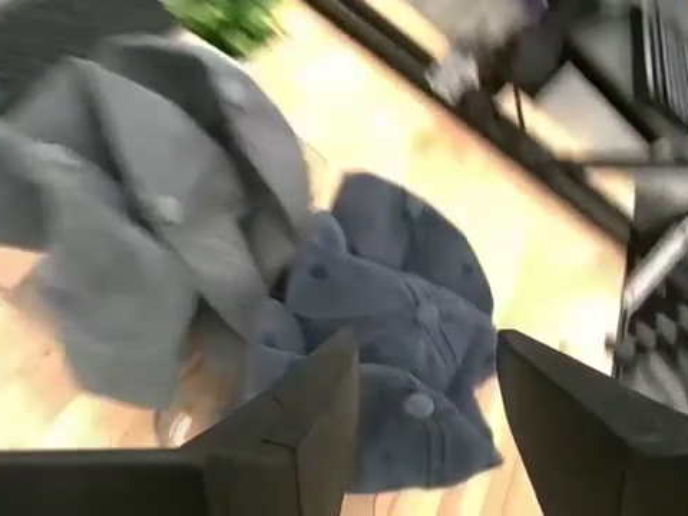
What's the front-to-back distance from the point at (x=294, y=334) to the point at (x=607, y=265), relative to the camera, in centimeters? 41.5
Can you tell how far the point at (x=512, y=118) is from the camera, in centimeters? 74.6
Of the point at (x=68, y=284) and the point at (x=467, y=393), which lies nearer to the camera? point at (x=68, y=284)
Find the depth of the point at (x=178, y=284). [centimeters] 25.2
